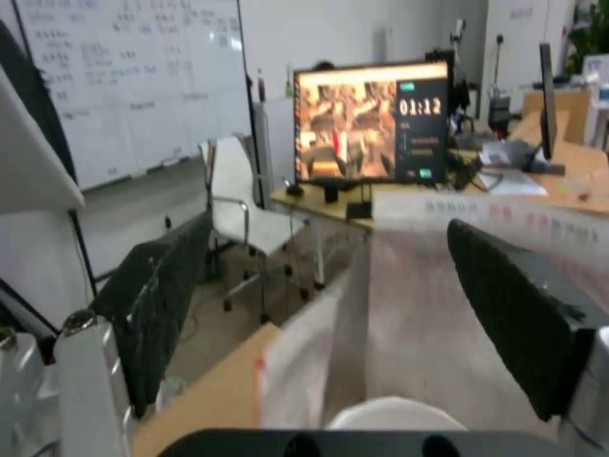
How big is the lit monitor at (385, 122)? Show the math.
Actual size ≈ 63.1 cm
Endpoints: (294, 122), (446, 122)
Size in the image = 446 − 294 = 152 px
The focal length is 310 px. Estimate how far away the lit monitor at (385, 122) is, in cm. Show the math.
Distance from the camera = focal length × actual size / size in the image = 310 × 63.1 / 152 = 128.7 cm
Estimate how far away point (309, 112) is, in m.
1.370
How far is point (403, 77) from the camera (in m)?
1.234
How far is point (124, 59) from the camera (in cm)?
232.5
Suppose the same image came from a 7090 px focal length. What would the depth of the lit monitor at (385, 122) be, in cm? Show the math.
Distance from the camera = focal length × actual size / size in the image = 7090 × 63.1 / 152 = 2943.3 cm
